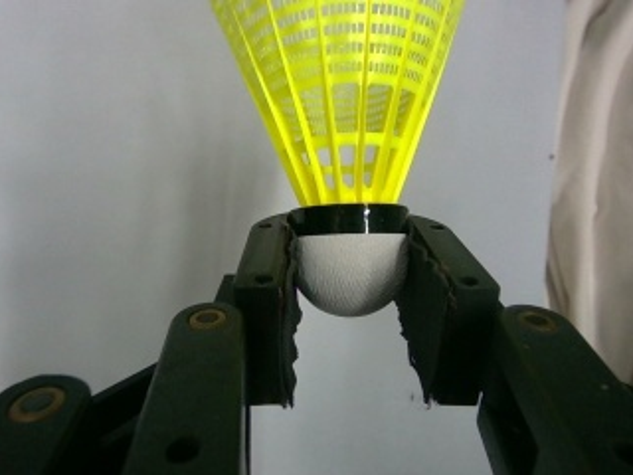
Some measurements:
How much extra depth does the surface at (618, 238) have over the surface at (270, 398) in centimeters? Tell me briefly.
17.2 centimetres behind.
How much extra depth does the surface at (159, 278) have over the surface at (487, 392) in centimeters? Tell me briefly.
11.5 centimetres behind.
How much extra depth does the surface at (578, 200) have over the surface at (91, 327) in centimeters? Tell me briefly.
6.7 centimetres behind.
What's the distance to the surface at (400, 373) from the camera position in centimeters? Tell me briefly.
It's about 21.1 centimetres away.
The surface at (578, 200) is how far from the surface at (159, 278) in centimeters? Tell me briefly.
Roughly 23.6 centimetres in a straight line.
